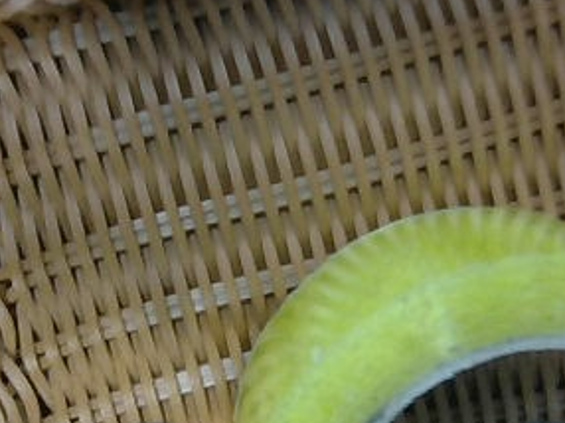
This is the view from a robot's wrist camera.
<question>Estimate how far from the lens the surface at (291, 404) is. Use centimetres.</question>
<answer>Its depth is about 16.1 cm.</answer>
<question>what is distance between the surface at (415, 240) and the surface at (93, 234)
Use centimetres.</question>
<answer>Approximately 7.5 cm.</answer>
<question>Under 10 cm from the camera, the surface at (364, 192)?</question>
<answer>no</answer>
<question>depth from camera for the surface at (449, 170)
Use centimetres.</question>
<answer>I'd say 21.4 cm.</answer>
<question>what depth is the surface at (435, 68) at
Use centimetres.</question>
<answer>Close to 21.0 cm.</answer>
